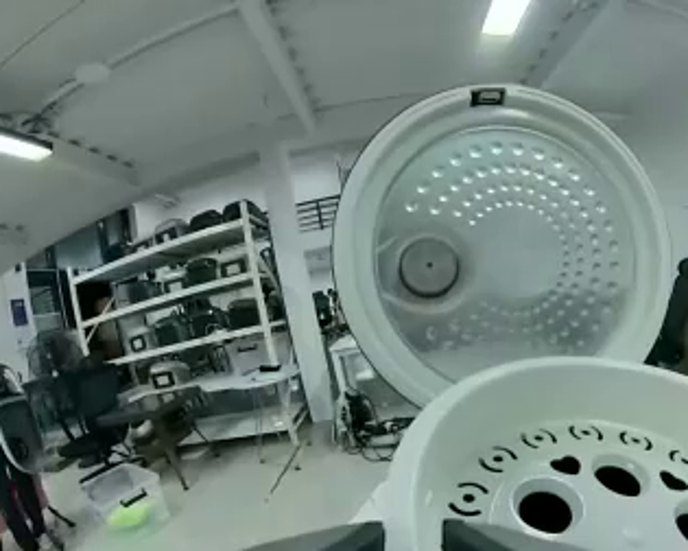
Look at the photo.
Tell me how far into the scene the point at (x=359, y=239) sits, measured from the camera.
24 cm

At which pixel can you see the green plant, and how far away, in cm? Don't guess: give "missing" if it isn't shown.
missing

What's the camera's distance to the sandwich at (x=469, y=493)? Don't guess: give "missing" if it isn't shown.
missing

